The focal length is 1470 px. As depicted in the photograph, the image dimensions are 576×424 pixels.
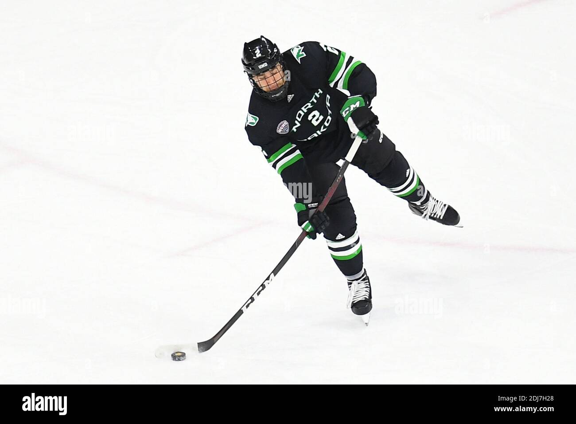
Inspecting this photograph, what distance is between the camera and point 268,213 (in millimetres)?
9891

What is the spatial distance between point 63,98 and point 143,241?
9.65ft

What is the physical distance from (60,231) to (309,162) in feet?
8.74

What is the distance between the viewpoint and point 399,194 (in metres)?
7.81

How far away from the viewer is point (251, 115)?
6922 millimetres

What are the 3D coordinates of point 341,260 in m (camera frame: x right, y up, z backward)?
(0.26, -0.24, -7.14)

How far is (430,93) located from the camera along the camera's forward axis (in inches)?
436

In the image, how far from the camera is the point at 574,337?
6430mm

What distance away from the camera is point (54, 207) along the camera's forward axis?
9852mm

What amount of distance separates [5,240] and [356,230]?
293 centimetres

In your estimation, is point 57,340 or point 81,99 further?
point 81,99

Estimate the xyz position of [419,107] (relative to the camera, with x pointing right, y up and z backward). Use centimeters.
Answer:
(98, 78, -1097)

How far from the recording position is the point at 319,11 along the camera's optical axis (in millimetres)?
12258

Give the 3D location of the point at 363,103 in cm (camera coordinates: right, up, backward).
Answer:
(36, 52, -695)

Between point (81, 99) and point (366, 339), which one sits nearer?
point (366, 339)

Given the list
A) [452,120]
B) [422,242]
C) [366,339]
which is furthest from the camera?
[452,120]

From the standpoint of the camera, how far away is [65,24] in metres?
12.7

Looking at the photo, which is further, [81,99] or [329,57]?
[81,99]

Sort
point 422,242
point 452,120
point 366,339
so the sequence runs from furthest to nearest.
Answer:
point 452,120
point 422,242
point 366,339

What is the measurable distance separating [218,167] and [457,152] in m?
1.73

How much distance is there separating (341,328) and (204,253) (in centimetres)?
210

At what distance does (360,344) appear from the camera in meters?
6.65

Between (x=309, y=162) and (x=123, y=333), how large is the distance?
4.06 ft
